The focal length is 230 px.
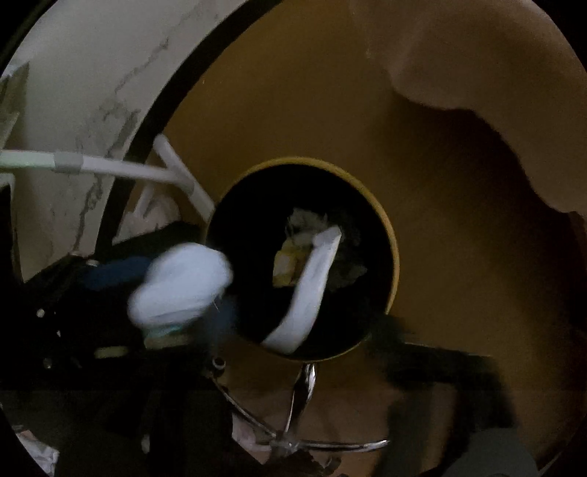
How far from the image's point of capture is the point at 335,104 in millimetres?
427

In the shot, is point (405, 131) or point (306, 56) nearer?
point (405, 131)

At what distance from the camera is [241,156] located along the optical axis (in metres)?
0.53

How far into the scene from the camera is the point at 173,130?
2.096 ft

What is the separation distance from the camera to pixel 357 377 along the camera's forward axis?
408mm

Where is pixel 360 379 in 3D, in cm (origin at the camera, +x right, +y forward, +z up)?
(14.5, 40.5, -29.8)

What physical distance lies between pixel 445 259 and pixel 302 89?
1.618 ft

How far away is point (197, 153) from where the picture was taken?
590mm

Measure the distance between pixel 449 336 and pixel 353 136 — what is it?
18.18 inches

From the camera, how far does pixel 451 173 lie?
33.7 centimetres

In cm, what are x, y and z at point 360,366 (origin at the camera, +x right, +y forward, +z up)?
(14.2, 40.9, -26.5)

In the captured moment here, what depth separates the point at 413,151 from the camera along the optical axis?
14.47 inches

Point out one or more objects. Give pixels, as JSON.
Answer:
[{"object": "bent white paper cup", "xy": [314, 286]}]

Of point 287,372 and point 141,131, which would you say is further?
point 141,131

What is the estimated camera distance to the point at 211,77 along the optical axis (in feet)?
1.87

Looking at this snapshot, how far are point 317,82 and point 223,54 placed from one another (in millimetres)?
419

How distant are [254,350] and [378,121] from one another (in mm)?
617

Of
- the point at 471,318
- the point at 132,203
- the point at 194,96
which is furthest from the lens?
the point at 132,203
